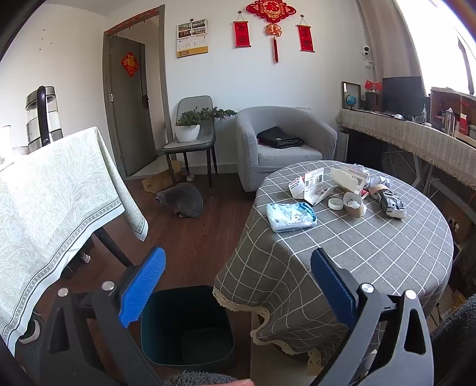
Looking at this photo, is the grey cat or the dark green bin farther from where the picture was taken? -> grey cat
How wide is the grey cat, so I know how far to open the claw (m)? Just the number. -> 0.291
